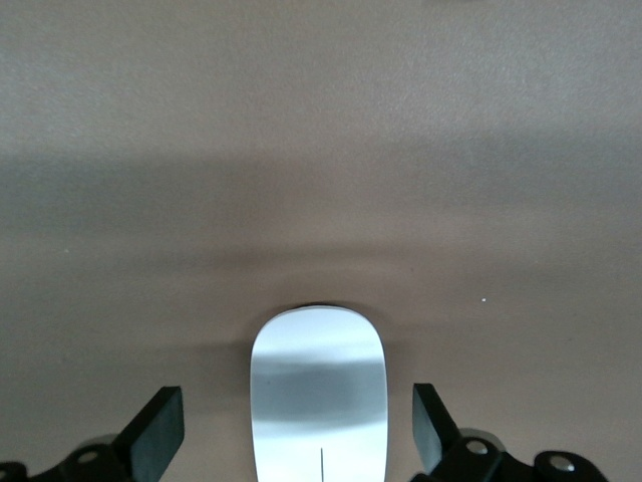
Does the camera see the spot at pixel (x=453, y=115) at a greater distance than the spot at pixel (x=504, y=434)? Answer yes or no.

no

Estimate how far from the lens the spot at pixel (x=343, y=359) is. (in inches) Just the number.

6.5

Is the spot at pixel (x=42, y=220) in excess of 8.4 in from the lens? Answer yes or no.

no

